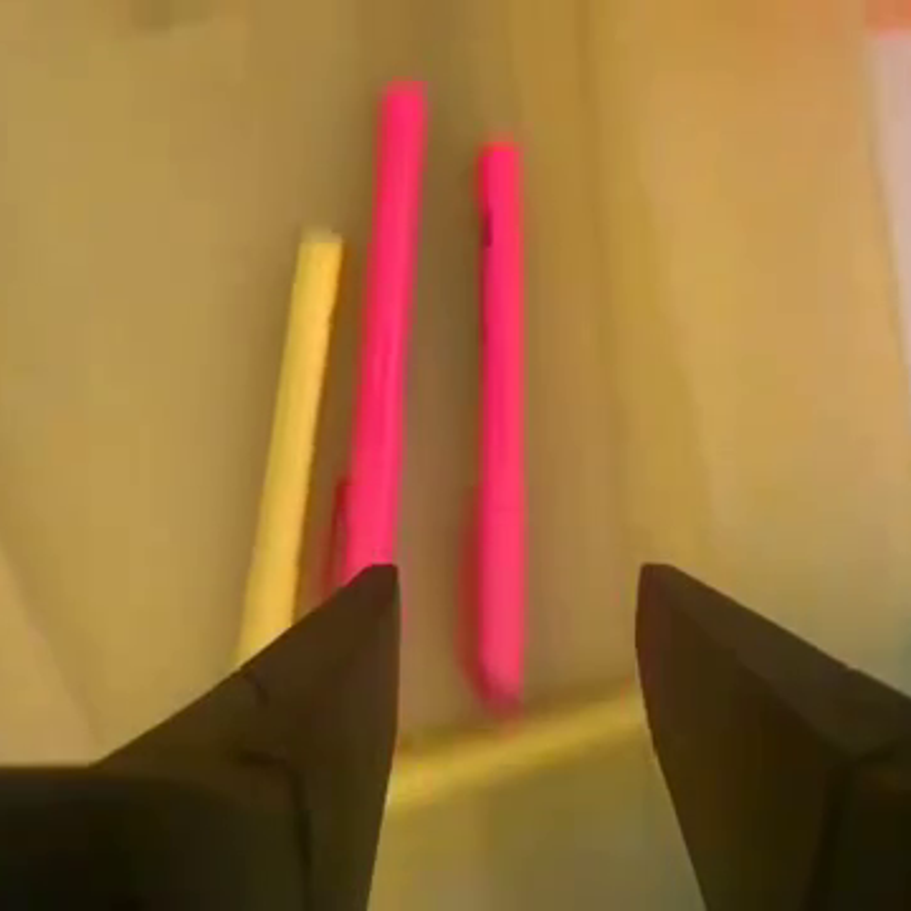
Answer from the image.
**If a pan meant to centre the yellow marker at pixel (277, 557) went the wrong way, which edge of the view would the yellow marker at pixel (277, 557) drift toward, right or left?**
Left

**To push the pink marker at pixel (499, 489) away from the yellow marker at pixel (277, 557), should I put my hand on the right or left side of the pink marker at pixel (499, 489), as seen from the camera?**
Left

